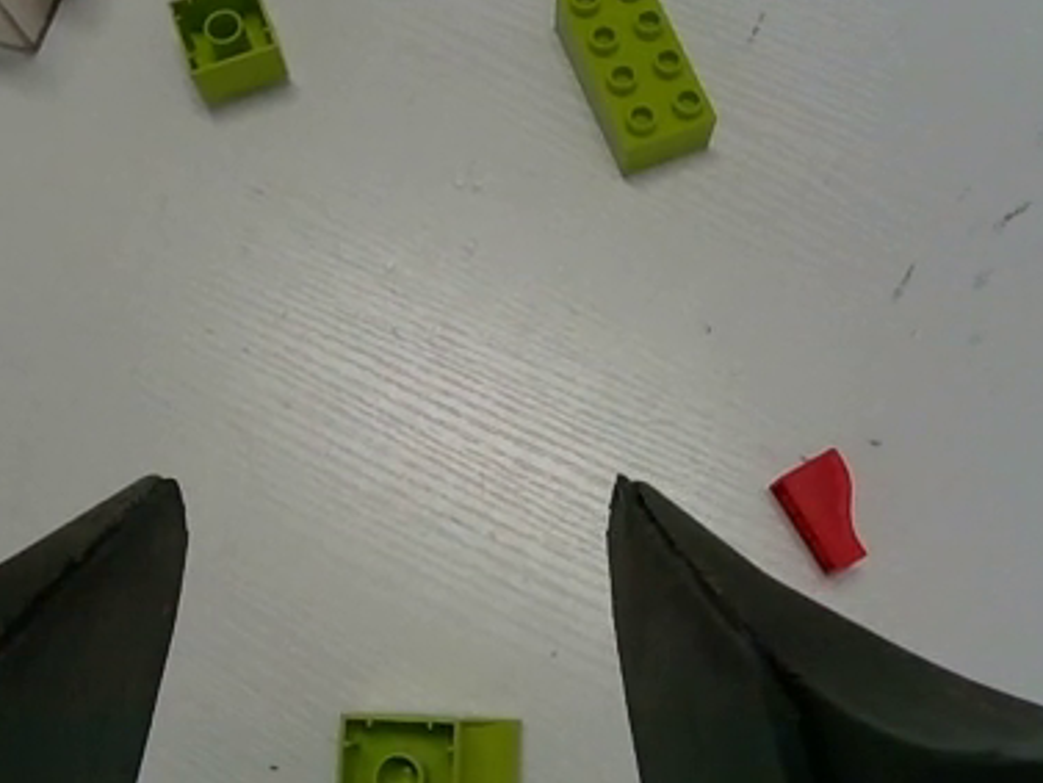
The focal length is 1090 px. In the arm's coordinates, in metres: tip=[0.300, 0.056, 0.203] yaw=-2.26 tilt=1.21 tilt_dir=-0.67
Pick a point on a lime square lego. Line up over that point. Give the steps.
Lime square lego: at (430, 778)
Where the gripper would land: (458, 639)
Offset right in the picture ≈ -0.007 m
Offset up in the picture ≈ -0.039 m
Picture right, in the arm's axes = (cos(yaw), sin(yaw)) = (cos(-2.26), sin(-2.26)) = (-0.636, -0.772)
Picture up, in the arm's axes = (-sin(yaw), cos(yaw)) = (0.772, -0.636)
Move = offset right · picture right + offset up · picture up = -0.007 · (-0.636, -0.772) + (-0.039) · (0.772, -0.636) = (-0.026, 0.030) m
Goal = tip + move = (0.300, 0.056) + (-0.026, 0.030) = (0.274, 0.086) m
Length of the move = √((-0.026)² + 0.030²) = 0.040 m
Lined up to begin with (within 0.02 m)? 0.040 ≥ 0.02, so no
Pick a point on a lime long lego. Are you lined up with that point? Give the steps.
Lime long lego: at (634, 67)
Where the gripper would land: (458, 639)
Offset right in the picture ≈ 0.058 m
Offset up in the picture ≈ 0.181 m
Picture right, in the arm's axes = (cos(yaw), sin(yaw)) = (cos(-2.26), sin(-2.26)) = (-0.636, -0.772)
Picture up, in the arm's axes = (-sin(yaw), cos(yaw)) = (0.772, -0.636)
Move = offset right · picture right + offset up · picture up = 0.058 · (-0.636, -0.772) + 0.181 · (0.772, -0.636) = (0.103, -0.160) m
Goal = tip + move = (0.300, 0.056) + (0.103, -0.160) = (0.403, -0.104) m
Length of the move = √(0.103² + (-0.160)²) = 0.190 m
Lined up (within 0.02 m)? 0.190 ≥ 0.02, so no
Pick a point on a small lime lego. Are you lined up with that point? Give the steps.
Small lime lego: at (231, 37)
Where the gripper would land: (458, 639)
Offset right in the picture ≈ -0.078 m
Offset up in the picture ≈ 0.198 m
Picture right, in the arm's axes = (cos(yaw), sin(yaw)) = (cos(-2.26), sin(-2.26)) = (-0.636, -0.772)
Picture up, in the arm's axes = (-sin(yaw), cos(yaw)) = (0.772, -0.636)
Move = offset right · picture right + offset up · picture up = -0.078 · (-0.636, -0.772) + 0.198 · (0.772, -0.636) = (0.202, -0.066) m
Goal = tip + move = (0.300, 0.056) + (0.202, -0.066) = (0.502, -0.010) m
Length of the move = √(0.202² + (-0.066)²) = 0.213 m
Lined up (within 0.02 m)? 0.213 ≥ 0.02, so no
